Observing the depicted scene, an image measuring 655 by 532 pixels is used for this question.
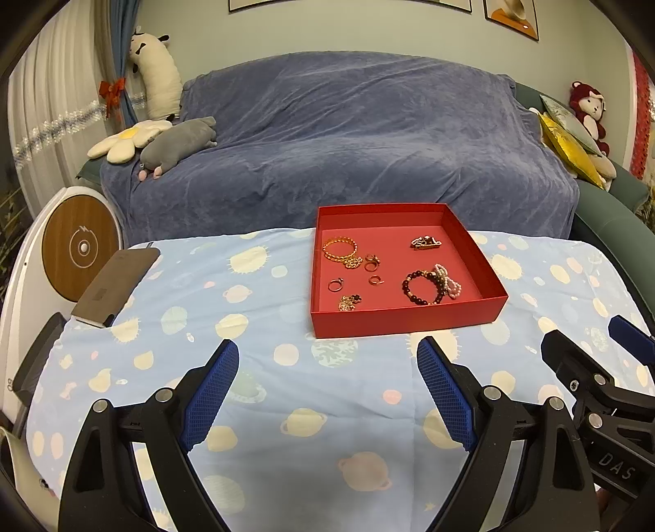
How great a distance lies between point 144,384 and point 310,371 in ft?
0.720

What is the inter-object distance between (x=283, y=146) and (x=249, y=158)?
6.55 inches

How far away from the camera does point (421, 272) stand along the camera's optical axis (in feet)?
1.181

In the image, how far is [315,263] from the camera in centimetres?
33.7

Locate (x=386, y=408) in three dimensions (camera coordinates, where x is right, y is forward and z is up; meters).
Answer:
(0.057, 0.226, -0.133)

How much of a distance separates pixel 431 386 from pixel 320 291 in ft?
0.869

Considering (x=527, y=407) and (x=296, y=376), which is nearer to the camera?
(x=527, y=407)

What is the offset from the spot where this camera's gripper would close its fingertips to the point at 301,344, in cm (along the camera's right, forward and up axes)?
(-3.2, 15.9, -4.6)

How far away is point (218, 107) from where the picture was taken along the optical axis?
3.690 feet

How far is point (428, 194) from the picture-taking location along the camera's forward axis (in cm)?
79.9

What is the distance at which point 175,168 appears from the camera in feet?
2.941

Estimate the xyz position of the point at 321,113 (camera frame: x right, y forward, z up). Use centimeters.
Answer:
(-3.3, 100.7, 74.7)

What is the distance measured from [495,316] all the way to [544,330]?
0.095 meters

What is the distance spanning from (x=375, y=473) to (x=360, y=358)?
130 millimetres

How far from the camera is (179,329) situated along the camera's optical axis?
0.305 m

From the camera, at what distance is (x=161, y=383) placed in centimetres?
24.3

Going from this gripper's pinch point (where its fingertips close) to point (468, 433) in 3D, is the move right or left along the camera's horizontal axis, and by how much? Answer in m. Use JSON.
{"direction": "right", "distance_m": 0.043}

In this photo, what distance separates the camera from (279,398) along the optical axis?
23.9 cm

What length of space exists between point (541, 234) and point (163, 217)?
1610 mm

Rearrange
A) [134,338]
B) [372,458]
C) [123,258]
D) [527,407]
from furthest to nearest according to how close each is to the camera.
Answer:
[123,258]
[134,338]
[372,458]
[527,407]

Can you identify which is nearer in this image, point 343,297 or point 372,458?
point 372,458

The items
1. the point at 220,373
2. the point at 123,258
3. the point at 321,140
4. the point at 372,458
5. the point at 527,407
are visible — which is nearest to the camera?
the point at 527,407

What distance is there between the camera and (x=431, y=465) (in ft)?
0.567

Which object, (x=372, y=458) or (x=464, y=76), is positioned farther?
(x=464, y=76)

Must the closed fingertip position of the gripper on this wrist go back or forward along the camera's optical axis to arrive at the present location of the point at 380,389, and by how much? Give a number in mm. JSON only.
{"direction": "forward", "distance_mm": 112}

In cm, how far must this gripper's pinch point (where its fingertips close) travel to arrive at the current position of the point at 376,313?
14.2

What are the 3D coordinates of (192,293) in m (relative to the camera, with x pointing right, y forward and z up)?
(-0.214, 0.356, -0.029)
